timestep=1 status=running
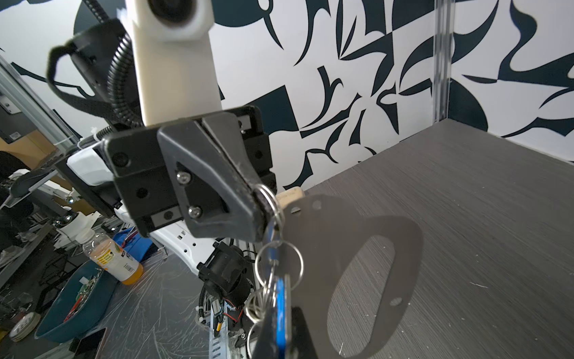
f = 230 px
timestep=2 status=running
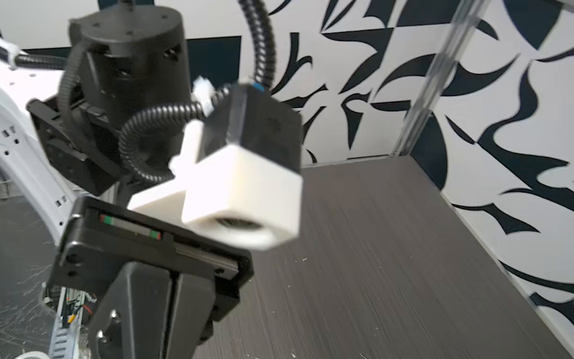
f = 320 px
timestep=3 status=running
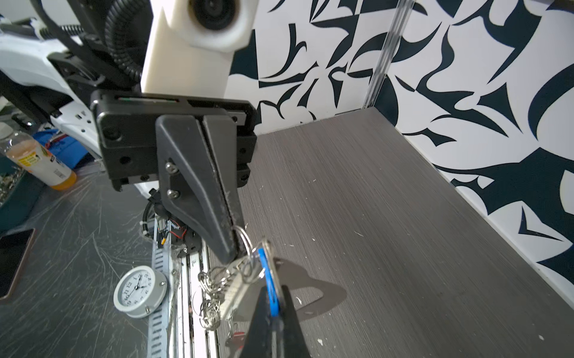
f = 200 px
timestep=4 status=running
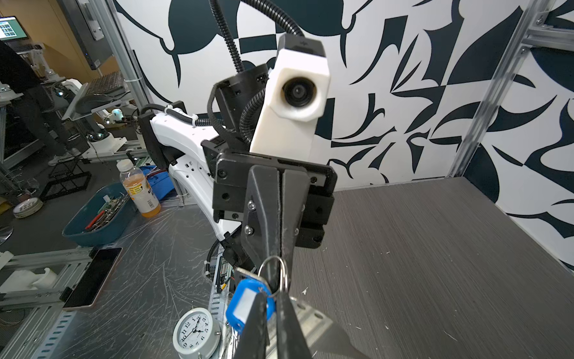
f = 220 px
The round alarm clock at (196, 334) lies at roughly 41.8 centimetres from the camera.
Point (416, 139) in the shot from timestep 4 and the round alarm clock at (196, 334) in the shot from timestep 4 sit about 82.8 centimetres from each other.
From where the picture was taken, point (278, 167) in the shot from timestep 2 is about 10.2 centimetres away.
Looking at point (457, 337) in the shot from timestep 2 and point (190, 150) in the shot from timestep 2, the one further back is point (457, 337) in the shot from timestep 2.
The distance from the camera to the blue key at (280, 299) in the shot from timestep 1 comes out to 8.8 centimetres.
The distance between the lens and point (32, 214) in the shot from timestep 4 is 190.4 centimetres.
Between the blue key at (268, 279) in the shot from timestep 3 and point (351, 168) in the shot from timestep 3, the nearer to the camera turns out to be the blue key at (268, 279) in the shot from timestep 3.
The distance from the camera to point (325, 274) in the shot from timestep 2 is 63.7 centimetres.
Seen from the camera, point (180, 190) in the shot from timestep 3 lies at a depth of 13.7 centimetres.
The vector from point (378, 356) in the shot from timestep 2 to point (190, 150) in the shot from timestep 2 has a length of 54.6 centimetres.
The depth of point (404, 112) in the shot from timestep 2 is 92.1 centimetres.
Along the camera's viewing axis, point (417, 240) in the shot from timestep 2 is 73.9 centimetres out.
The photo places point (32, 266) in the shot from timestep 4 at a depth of 58.2 centimetres.
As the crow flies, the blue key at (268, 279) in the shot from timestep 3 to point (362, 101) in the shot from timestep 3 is 93.9 centimetres.
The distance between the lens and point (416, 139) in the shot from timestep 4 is 77.4 centimetres.
